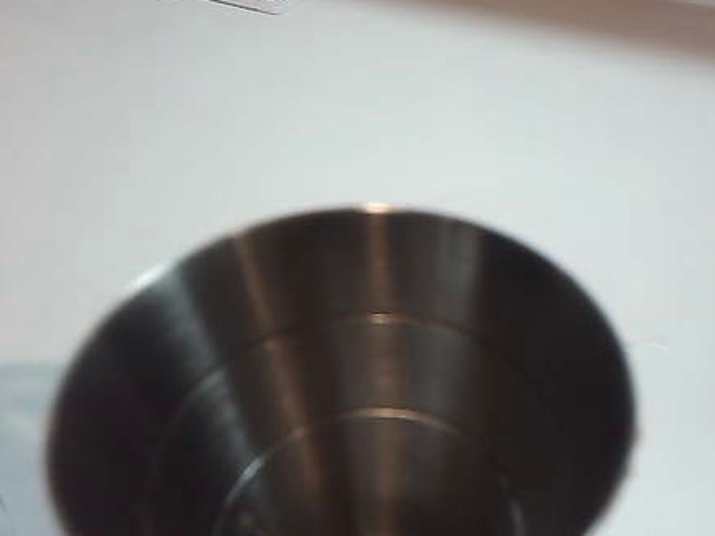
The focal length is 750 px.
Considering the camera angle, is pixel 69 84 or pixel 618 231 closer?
pixel 618 231

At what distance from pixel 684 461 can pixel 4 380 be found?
0.191 metres

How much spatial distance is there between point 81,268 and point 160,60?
160 mm

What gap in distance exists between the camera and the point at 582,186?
287mm

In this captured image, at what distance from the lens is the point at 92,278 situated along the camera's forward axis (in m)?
0.259

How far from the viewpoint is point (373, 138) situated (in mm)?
320

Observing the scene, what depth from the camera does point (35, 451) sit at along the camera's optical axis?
206 mm

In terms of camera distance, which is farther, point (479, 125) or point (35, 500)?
point (479, 125)

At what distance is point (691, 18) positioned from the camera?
15.88 inches

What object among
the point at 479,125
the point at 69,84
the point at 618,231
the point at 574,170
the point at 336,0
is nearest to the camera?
the point at 618,231

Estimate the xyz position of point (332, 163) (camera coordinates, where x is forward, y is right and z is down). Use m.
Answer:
(0.307, -0.010, -0.042)

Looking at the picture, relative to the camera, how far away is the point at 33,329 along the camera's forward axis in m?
0.242

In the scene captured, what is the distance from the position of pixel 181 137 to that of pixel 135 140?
19mm

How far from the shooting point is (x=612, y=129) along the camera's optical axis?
318mm

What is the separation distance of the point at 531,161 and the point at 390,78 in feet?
0.314

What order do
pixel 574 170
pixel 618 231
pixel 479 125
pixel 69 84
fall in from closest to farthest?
pixel 618 231 → pixel 574 170 → pixel 479 125 → pixel 69 84

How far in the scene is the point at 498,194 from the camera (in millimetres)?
285

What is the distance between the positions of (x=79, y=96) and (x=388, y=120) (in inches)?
5.65

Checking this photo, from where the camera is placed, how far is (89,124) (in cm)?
33.8

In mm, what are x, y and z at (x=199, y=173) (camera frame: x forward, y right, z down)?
(306, -62, -38)

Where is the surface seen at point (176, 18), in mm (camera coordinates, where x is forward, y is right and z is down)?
(423, -98, -136)

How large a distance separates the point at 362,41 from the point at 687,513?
29.2cm

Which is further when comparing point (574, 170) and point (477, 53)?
point (477, 53)
